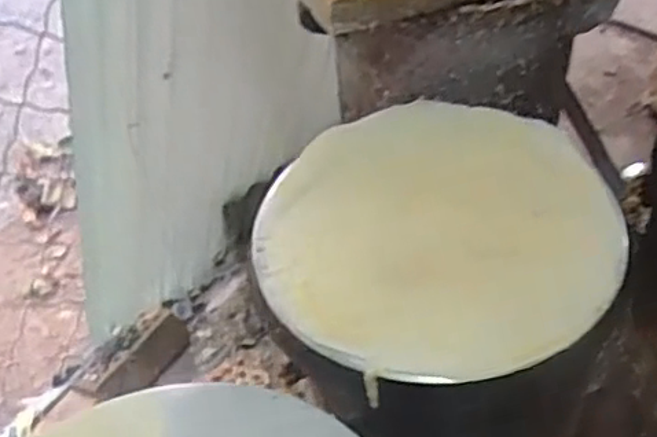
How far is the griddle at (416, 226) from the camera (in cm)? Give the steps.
Endpoints: (251, 242), (628, 242)
Real size ≈ 40.2 cm
Size in the image = 628 - 251 = 377 px
Focal length ≈ 770 px
Distance from the camera = focal length × real size / size in the image = 770 × 40.2 / 377 = 82.1 cm
